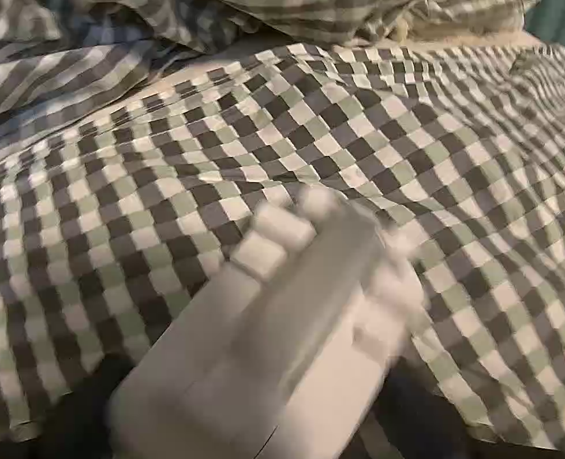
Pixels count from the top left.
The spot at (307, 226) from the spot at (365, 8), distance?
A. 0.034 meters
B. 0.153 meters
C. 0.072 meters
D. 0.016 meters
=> B
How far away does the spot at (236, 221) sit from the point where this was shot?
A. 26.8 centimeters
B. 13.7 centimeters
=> B
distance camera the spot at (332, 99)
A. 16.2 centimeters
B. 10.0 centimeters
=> A
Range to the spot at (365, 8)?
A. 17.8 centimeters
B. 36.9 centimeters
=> A
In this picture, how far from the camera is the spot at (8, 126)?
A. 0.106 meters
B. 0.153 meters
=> B
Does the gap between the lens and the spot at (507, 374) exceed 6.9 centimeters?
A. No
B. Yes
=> B
